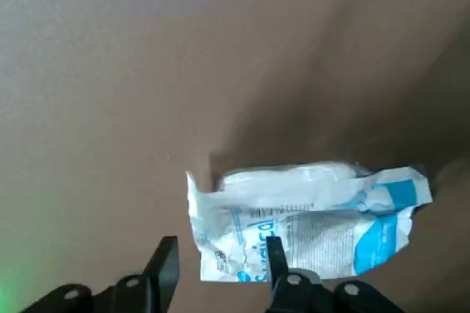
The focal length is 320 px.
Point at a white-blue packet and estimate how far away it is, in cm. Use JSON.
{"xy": [306, 222], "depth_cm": 15.7}
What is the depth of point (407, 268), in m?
0.24
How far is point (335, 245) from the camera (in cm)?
16.6
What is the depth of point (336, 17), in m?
0.10
